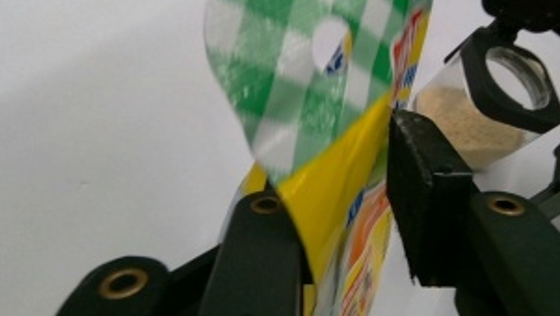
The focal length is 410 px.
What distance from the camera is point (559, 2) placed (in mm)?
273

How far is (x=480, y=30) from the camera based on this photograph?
0.291 m

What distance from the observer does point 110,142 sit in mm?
247

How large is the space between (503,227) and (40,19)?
0.981 feet

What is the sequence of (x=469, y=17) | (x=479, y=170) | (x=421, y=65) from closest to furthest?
(x=479, y=170), (x=421, y=65), (x=469, y=17)

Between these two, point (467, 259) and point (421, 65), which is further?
point (421, 65)

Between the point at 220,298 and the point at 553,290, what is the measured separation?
45 mm

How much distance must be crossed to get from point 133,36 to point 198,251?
158mm

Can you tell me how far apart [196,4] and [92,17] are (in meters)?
0.076

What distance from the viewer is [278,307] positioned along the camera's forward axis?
0.055 meters

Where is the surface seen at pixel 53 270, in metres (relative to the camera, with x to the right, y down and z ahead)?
(-0.108, 0.054, 0.208)

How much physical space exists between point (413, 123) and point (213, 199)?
6.85 inches

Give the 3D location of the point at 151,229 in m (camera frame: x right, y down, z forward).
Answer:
(-0.069, 0.039, 0.230)

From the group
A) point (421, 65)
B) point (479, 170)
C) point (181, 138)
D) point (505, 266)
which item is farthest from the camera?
point (421, 65)

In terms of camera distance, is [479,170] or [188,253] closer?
[188,253]

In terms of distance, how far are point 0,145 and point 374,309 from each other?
0.751ft

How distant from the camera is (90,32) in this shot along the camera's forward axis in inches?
10.96

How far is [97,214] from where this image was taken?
0.742ft

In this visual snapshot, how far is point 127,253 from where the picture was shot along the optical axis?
0.222 meters

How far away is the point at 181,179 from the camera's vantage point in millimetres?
249

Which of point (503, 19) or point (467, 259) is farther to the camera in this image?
point (503, 19)

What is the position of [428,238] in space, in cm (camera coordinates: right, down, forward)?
(3.0, 1.6, 7.9)

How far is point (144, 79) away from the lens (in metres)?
0.274
